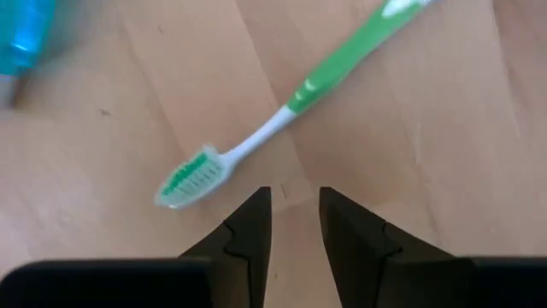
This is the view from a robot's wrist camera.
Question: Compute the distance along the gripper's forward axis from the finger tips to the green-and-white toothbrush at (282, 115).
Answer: Still 1.8 cm.

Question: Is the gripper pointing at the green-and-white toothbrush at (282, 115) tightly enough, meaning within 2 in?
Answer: Yes

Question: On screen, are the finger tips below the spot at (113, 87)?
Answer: Yes.

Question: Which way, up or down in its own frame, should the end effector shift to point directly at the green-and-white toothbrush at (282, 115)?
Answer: Move the gripper up.

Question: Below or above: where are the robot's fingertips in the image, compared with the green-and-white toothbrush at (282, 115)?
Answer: The robot's fingertips appear below the green-and-white toothbrush at (282, 115) in the image.

